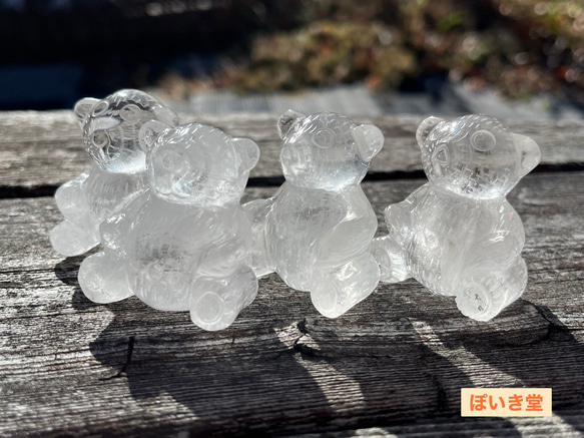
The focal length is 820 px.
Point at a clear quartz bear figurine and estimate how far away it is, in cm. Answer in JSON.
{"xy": [181, 229], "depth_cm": 14.9}
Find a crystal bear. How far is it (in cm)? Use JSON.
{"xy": [320, 212], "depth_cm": 15.4}
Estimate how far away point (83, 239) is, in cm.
17.5
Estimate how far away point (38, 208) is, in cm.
19.7
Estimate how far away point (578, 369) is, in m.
0.151
